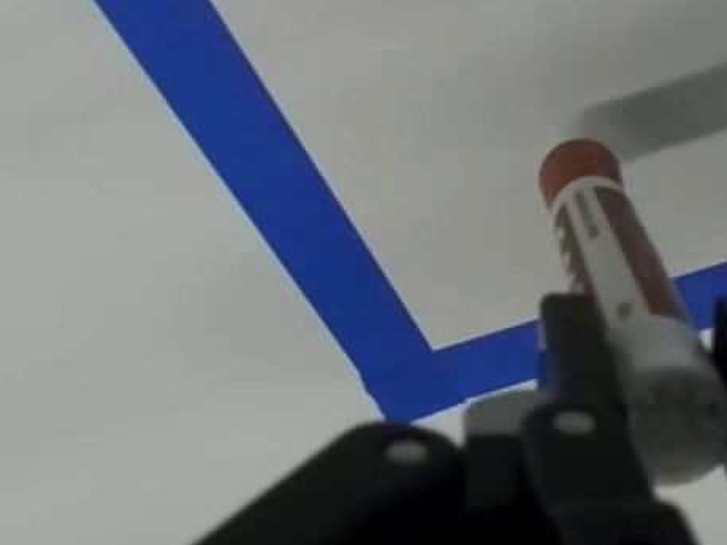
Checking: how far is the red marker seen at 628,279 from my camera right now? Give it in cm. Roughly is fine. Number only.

19

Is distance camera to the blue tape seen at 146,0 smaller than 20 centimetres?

nope

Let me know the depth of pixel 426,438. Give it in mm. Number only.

122

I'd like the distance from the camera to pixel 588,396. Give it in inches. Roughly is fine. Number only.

5

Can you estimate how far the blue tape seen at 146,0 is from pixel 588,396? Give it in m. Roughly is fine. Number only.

0.17

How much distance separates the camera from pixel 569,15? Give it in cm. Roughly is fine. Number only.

26

